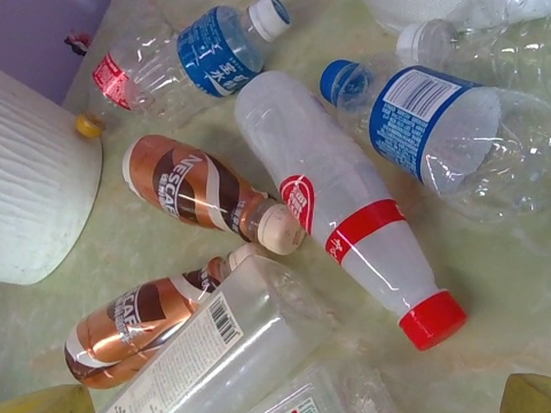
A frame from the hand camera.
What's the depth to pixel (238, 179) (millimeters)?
328
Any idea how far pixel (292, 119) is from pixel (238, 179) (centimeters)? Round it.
7
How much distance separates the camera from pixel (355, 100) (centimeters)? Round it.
26
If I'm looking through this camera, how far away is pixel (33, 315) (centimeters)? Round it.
51
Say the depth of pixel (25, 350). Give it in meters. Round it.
0.49
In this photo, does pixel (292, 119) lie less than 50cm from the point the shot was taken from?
yes
